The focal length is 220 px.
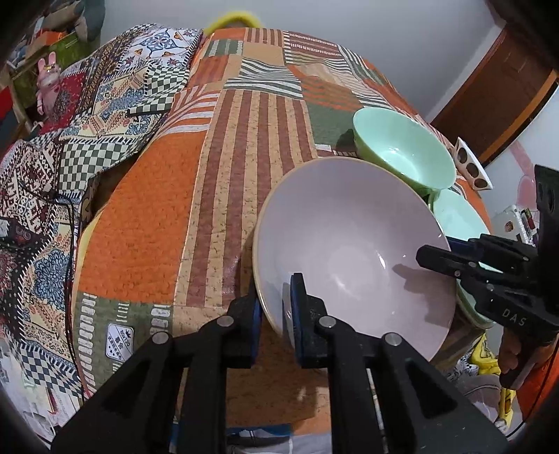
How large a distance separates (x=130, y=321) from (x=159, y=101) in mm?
371

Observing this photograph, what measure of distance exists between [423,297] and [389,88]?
628 millimetres

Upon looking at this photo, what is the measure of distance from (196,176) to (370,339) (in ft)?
0.603

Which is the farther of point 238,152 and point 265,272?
point 238,152

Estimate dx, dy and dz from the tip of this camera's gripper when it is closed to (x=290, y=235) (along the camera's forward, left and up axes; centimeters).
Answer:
(1.3, -0.7, 2.8)

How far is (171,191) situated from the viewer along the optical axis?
176mm

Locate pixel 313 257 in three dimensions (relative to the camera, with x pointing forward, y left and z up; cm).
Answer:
(15.7, -2.4, -2.4)

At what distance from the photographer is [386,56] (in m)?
1.167

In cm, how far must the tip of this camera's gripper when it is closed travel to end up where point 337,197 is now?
7.9

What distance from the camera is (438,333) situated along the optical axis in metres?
0.116

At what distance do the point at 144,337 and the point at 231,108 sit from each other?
25.9 cm

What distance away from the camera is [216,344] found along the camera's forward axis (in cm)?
6.5

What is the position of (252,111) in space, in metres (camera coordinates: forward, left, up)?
(0.244, 0.036, 0.145)

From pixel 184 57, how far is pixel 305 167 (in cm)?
54.9

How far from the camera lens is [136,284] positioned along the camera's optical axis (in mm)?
127

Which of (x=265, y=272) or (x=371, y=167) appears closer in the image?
(x=265, y=272)

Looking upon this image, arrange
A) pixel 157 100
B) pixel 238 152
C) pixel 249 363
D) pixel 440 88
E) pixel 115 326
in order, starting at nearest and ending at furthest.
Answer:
pixel 249 363 → pixel 115 326 → pixel 238 152 → pixel 157 100 → pixel 440 88

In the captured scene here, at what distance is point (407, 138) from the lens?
0.252 meters

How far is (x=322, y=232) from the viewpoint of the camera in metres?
0.163

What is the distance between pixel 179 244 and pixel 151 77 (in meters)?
0.434

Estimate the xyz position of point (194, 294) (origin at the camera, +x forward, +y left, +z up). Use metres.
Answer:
(0.131, 0.058, -0.046)

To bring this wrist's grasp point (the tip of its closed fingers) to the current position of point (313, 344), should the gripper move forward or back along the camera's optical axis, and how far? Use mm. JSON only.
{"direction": "back", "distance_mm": 62}

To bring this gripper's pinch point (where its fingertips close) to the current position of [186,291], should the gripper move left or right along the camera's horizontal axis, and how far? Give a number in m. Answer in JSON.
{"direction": "left", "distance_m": 0.063}

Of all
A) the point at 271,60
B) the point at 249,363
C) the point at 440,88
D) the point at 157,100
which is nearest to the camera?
the point at 249,363

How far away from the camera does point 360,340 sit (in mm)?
68

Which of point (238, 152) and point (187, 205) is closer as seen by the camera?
point (187, 205)

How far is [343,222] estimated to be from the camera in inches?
6.66
